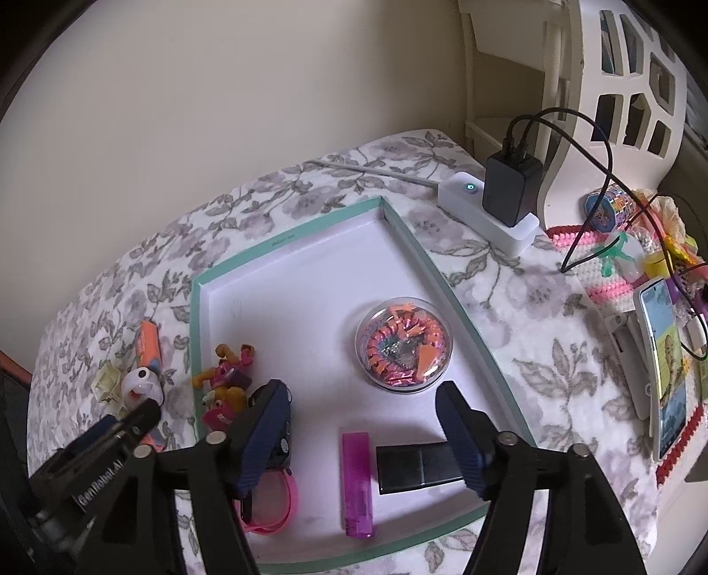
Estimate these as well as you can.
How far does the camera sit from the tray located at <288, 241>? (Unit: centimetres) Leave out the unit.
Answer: 27.4
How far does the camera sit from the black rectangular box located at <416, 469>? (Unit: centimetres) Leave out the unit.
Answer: 13.3
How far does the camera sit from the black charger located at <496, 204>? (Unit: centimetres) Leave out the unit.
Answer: 21.5
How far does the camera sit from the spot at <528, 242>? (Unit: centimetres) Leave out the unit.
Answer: 23.0
